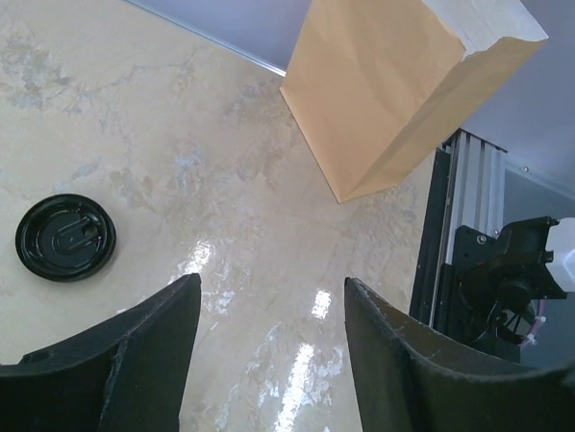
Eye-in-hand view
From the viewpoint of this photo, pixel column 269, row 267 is 461 millimetres away.
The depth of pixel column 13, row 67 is 488 millimetres.
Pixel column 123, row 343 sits 81 millimetres from the camera.
